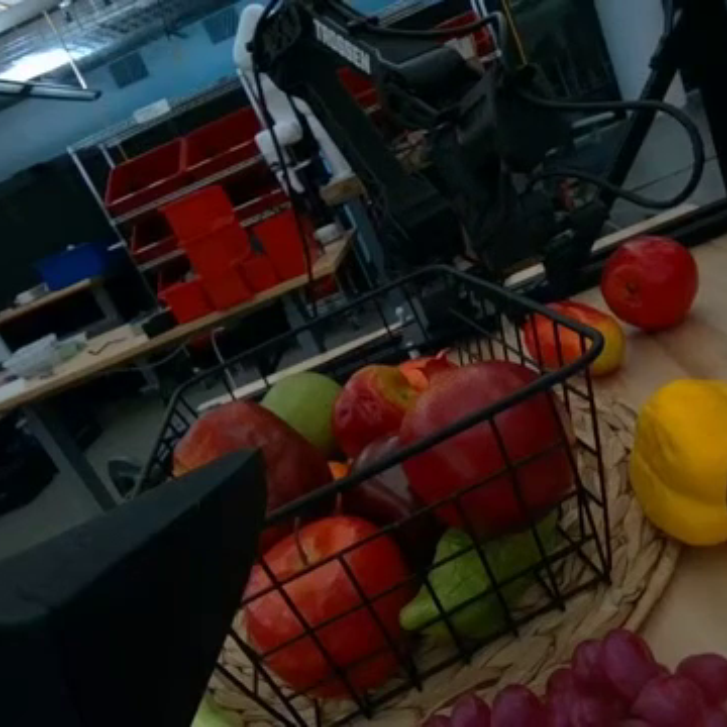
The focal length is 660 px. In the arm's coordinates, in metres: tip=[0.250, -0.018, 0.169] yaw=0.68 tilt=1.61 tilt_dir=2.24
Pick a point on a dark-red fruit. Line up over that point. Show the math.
Dark-red fruit: at (705, 667)
Where the gripper would land: below the picture
Offset right in the picture ~ 0.031 m
Offset up in the picture ~ 0.094 m
Picture right, in the arm's axes = (cos(yaw), sin(yaw)) = (cos(0.68), sin(0.68)) = (0.778, 0.629)
Picture up, in the arm's axes = (-sin(yaw), cos(yaw)) = (-0.629, 0.778)
Move = offset right * picture right + offset up * picture up = 0.031 * (0.778, 0.629) + 0.094 * (-0.629, 0.778) = (-0.035, 0.093) m
Goal = tip + move = (0.250, -0.018) + (-0.035, 0.093) = (0.215, 0.075) m
Distance to move = sqrt((-0.035)**2 + 0.093**2) = 0.099 m
Lined up before the move (within 0.02 m)? 0.099 >= 0.02, so no
